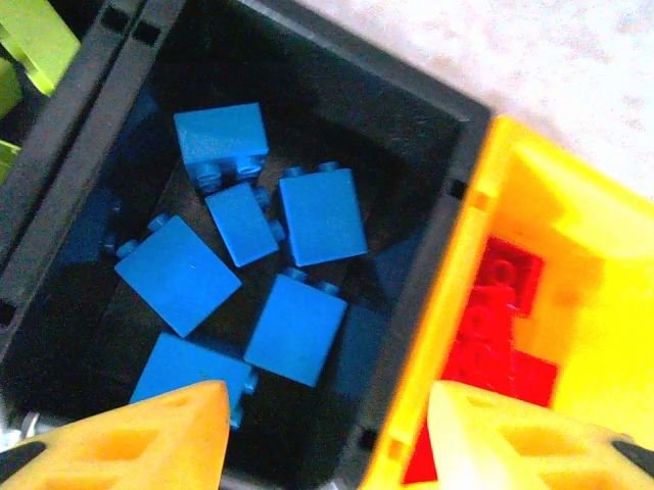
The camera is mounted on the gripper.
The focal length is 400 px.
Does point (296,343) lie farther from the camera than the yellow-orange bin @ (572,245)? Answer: no
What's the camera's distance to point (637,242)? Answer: 18.1 cm
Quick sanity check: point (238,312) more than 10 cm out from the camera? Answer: yes
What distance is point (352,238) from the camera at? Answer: 17.6 cm
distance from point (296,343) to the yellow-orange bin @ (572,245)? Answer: 15.5 cm
